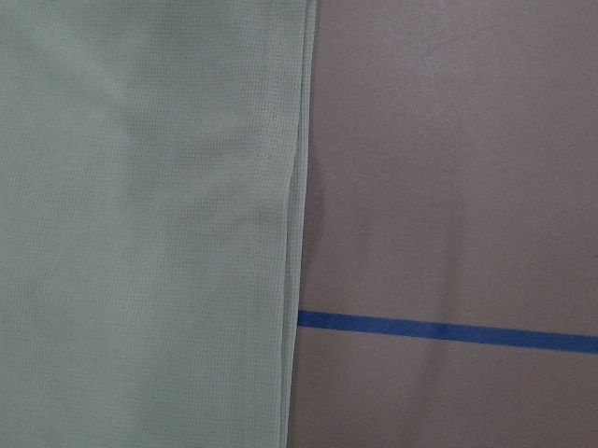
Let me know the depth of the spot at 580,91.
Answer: 261 mm
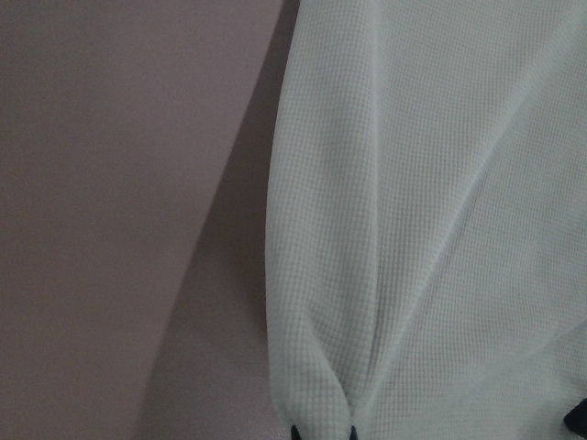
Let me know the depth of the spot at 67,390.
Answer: 193 mm
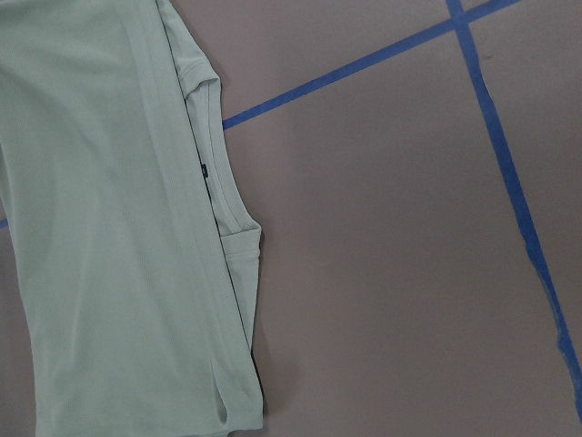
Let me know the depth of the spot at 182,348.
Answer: 421 mm
